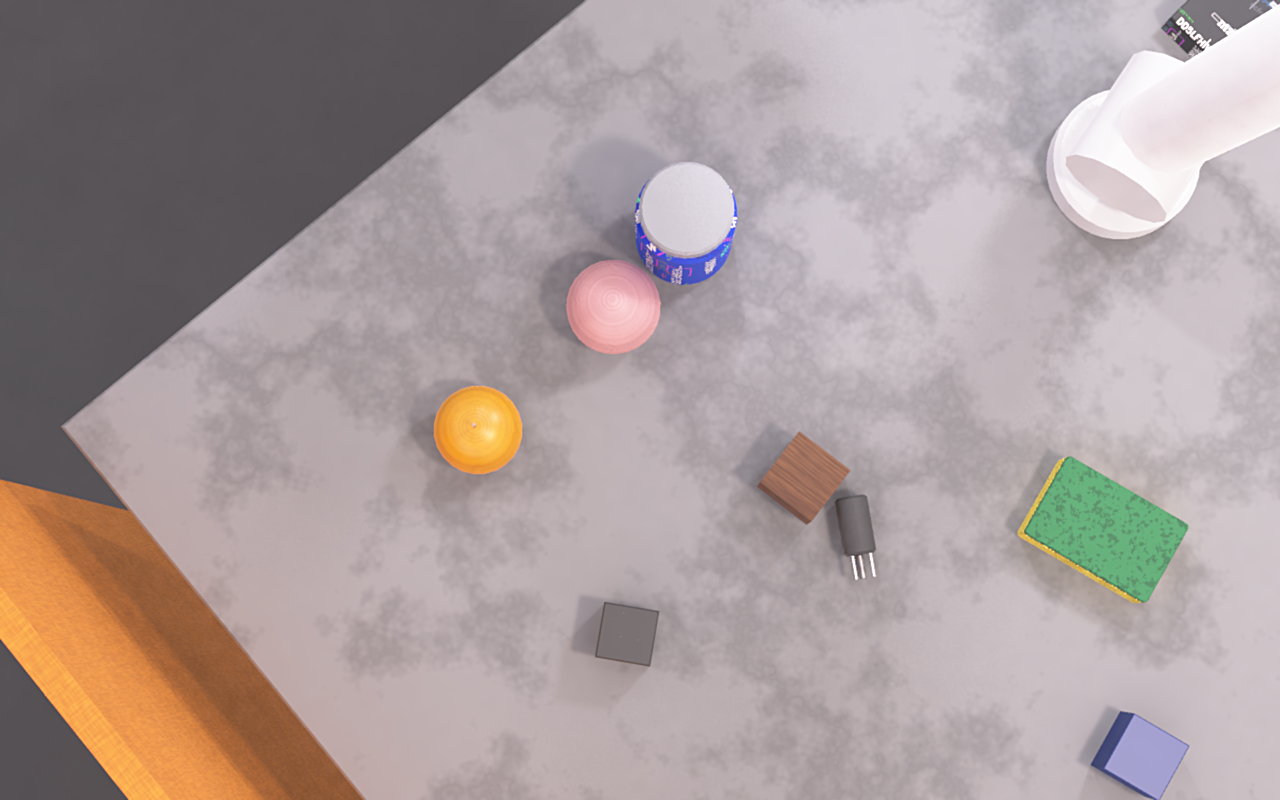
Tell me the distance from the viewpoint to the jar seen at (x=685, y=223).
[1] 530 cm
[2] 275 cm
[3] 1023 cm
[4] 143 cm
4
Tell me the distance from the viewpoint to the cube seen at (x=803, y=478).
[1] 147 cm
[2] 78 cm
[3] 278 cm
1
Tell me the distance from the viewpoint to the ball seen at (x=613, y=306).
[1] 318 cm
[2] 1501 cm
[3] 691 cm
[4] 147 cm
4
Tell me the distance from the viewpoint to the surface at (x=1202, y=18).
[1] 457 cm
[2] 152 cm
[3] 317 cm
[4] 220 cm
2
